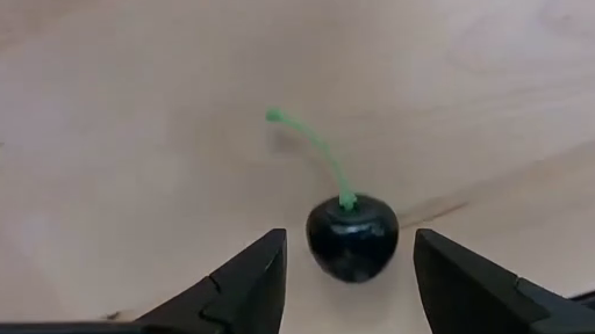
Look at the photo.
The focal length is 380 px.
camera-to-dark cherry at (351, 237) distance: 10.3 cm
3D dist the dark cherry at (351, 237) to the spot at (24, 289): 12.3 cm
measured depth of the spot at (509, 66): 10.5 cm
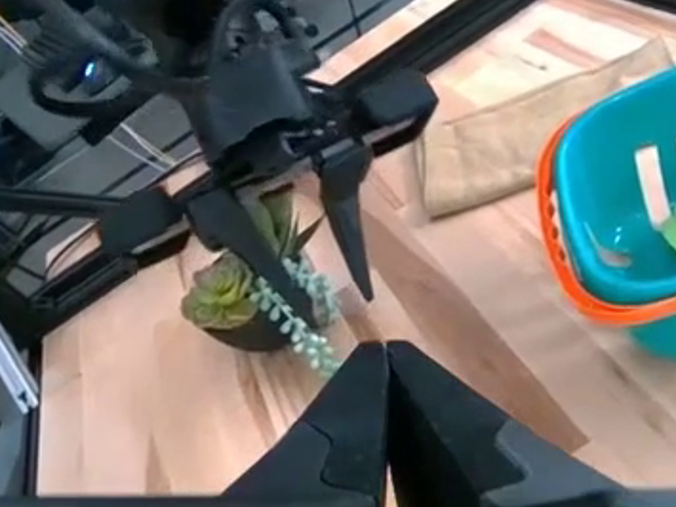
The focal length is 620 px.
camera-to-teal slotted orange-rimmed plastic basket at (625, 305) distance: 30.1 cm
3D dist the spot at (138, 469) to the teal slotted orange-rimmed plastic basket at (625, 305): 39.9 cm
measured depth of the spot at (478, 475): 6.2 cm
